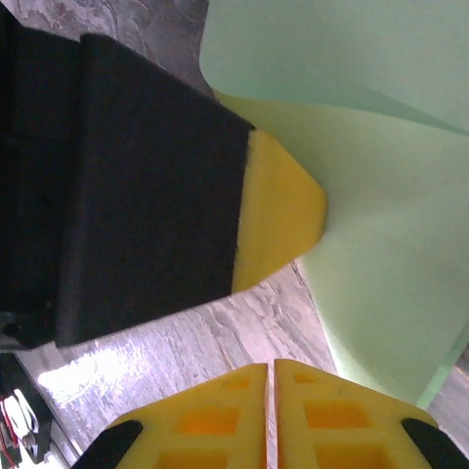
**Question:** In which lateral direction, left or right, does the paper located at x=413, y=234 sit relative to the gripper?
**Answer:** Right

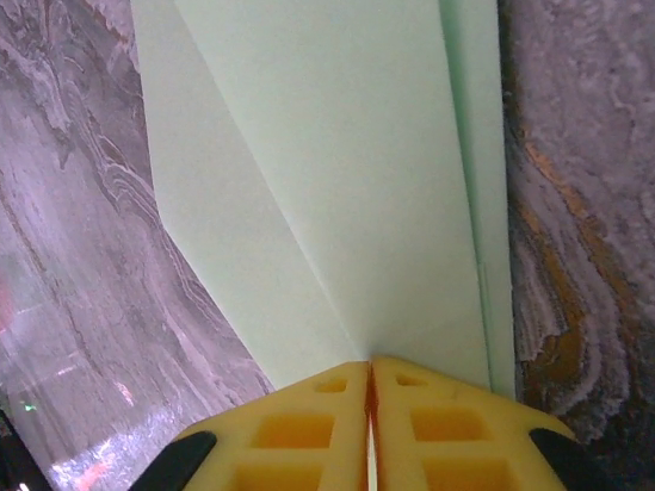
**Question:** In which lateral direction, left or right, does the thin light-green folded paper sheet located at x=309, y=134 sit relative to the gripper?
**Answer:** Left

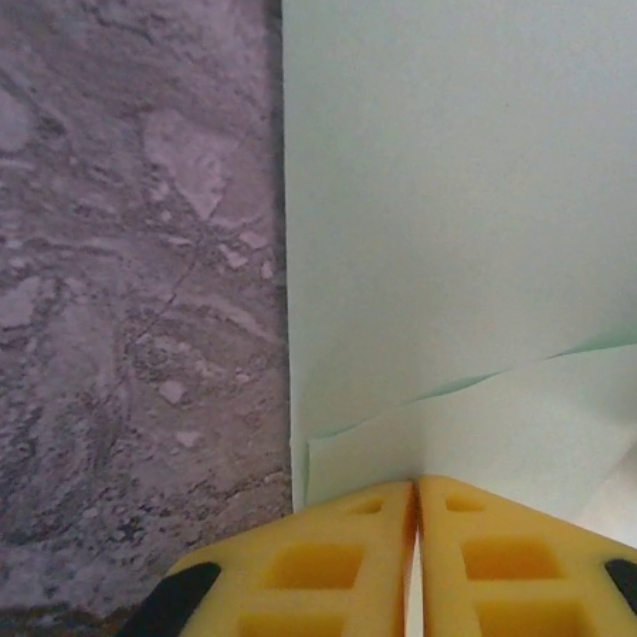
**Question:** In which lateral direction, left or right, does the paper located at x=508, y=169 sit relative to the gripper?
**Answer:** Right

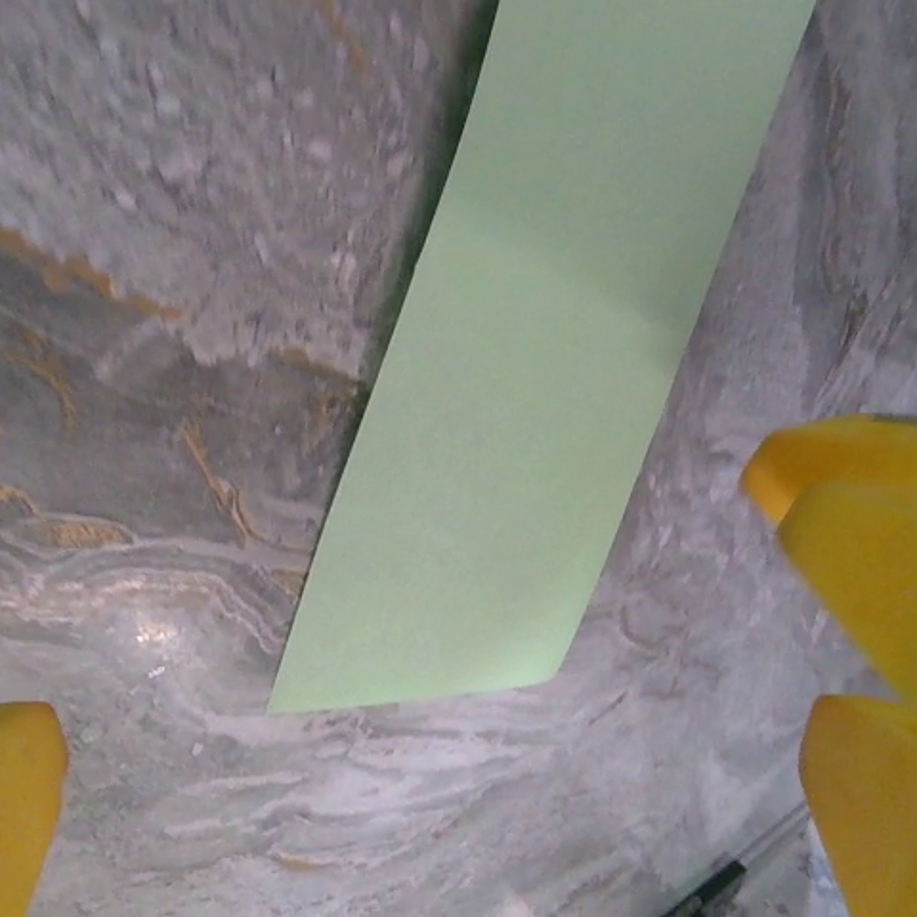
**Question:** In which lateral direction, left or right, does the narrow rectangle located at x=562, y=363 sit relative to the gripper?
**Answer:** Right

